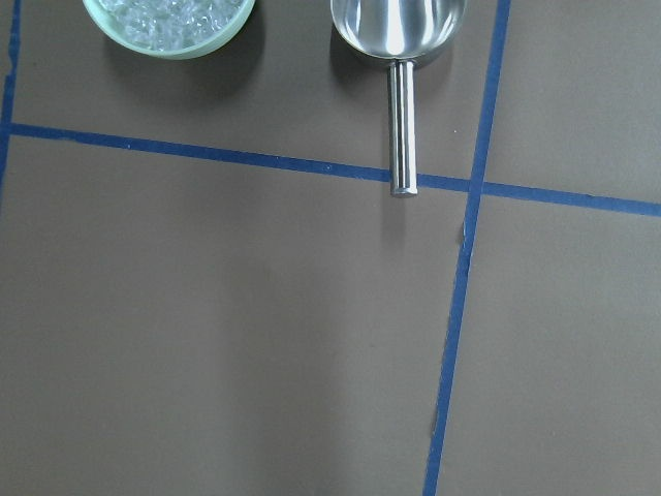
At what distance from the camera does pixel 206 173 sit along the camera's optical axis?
0.397 m

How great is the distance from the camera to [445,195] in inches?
15.04

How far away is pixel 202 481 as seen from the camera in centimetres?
40.5

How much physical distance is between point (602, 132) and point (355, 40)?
20.4 cm

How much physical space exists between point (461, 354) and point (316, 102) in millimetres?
235

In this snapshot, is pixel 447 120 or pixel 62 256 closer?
pixel 447 120

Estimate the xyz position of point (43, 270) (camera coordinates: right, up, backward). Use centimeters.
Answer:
(-24.8, -2.0, -41.1)

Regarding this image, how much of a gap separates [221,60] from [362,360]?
0.892 feet

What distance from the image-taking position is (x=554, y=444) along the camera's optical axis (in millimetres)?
381

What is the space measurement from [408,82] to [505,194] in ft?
0.393

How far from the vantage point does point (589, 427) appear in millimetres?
378

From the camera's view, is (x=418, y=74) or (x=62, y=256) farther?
(x=62, y=256)

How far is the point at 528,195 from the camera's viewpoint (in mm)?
377

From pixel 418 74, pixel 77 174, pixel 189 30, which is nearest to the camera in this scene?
pixel 189 30

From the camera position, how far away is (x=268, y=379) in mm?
398

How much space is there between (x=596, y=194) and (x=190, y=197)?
12.82 inches

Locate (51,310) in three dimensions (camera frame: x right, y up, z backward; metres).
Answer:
(-0.242, -0.055, -0.412)

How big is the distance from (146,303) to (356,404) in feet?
0.643

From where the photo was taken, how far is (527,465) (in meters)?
0.383

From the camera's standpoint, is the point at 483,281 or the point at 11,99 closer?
the point at 483,281

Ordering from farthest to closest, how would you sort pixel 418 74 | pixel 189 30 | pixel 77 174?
pixel 77 174 > pixel 418 74 > pixel 189 30

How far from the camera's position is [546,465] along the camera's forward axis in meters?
0.382

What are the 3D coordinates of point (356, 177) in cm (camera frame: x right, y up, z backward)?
(2.0, 5.6, -38.7)
